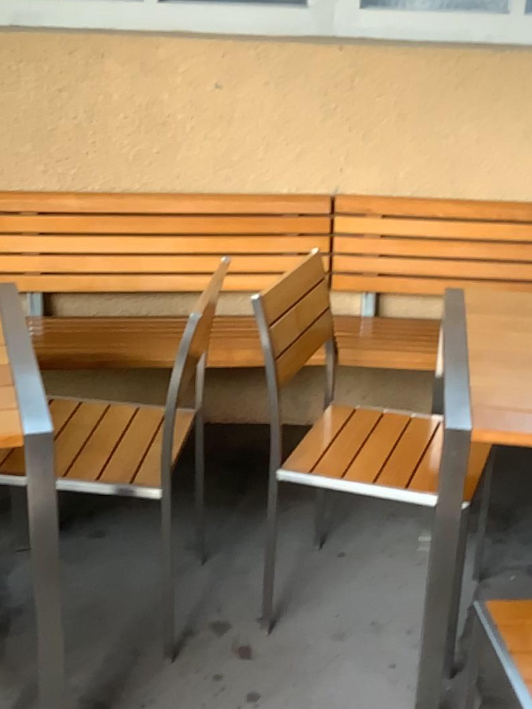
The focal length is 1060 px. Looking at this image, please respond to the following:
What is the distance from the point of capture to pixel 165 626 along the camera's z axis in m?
2.55

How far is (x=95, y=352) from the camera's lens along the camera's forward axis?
3.18 m

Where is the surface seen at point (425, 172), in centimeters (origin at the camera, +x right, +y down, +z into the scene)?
(51, -58, 339)

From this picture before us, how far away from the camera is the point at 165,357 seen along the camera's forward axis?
3.16m

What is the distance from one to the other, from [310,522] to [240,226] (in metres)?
0.98

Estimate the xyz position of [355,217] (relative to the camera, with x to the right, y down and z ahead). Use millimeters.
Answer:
(286, -439, 3399)

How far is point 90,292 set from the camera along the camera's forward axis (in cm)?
307

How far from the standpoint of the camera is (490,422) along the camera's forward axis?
1.98m

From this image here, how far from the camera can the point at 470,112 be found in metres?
3.33

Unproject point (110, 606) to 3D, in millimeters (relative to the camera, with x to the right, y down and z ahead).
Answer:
(-387, 628, 2616)

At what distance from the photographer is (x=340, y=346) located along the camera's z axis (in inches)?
130

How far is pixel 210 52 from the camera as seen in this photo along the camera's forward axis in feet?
10.8

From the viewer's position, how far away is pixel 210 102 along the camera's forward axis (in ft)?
10.9

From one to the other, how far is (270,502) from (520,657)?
38.6 inches
